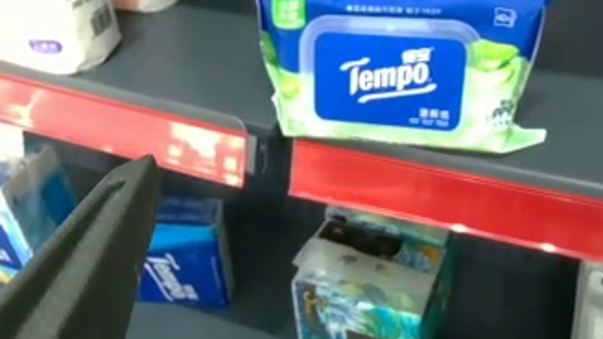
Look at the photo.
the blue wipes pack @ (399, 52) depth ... 37.7 cm.
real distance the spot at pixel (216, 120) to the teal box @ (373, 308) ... 24.3 cm.
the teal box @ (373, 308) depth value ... 56.1 cm.
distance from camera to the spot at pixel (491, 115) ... 37.7 cm.
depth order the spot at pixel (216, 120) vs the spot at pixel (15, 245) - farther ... The spot at pixel (15, 245).
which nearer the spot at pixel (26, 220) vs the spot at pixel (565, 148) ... The spot at pixel (565, 148).
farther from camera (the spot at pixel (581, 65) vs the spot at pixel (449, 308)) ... The spot at pixel (449, 308).
